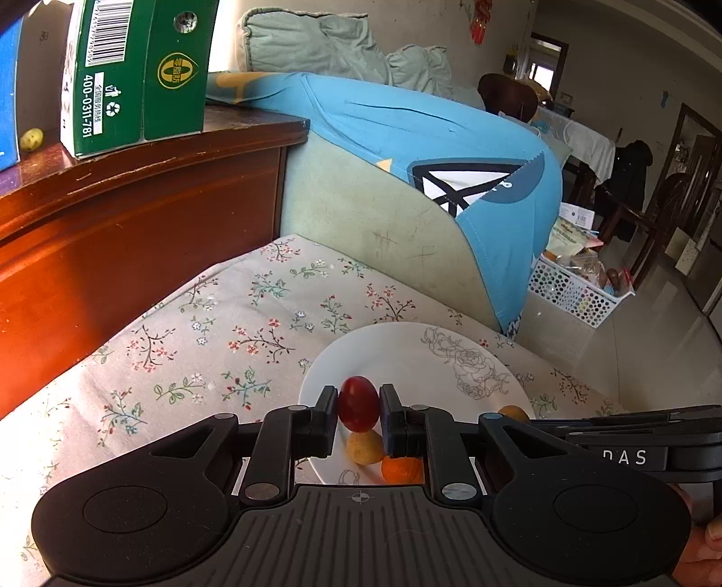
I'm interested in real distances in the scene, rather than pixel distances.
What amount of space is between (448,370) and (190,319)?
0.827 feet

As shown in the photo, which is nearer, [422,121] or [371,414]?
[371,414]

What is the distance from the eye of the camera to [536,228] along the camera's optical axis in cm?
29.6

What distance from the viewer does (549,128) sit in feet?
5.67

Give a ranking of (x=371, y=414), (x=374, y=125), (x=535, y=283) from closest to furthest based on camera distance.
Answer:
(x=371, y=414)
(x=374, y=125)
(x=535, y=283)

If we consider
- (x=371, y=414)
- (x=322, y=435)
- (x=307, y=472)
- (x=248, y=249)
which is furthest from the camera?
(x=248, y=249)

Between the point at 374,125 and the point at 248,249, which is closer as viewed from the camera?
the point at 374,125

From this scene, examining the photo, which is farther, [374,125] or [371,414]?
[374,125]

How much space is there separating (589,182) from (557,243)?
1.43m

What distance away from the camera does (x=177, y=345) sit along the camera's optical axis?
27.5cm

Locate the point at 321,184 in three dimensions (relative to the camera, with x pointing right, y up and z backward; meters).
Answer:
(-0.049, 0.157, -0.393)

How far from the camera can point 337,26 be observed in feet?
2.01

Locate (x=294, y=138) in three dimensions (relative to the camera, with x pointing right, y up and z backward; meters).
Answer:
(-0.079, 0.204, -0.354)

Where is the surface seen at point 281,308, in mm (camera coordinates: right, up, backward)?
(-82, 4, -335)

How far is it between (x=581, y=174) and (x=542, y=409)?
2.56m

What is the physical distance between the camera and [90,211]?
0.638 ft

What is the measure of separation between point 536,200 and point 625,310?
1.55m

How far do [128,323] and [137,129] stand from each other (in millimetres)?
191

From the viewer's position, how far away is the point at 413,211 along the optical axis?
35.0 centimetres

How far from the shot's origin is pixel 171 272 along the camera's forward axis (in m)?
0.31

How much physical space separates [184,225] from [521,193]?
33.3 cm

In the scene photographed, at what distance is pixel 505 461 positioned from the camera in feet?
0.23

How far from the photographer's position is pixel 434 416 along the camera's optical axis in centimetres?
9.9
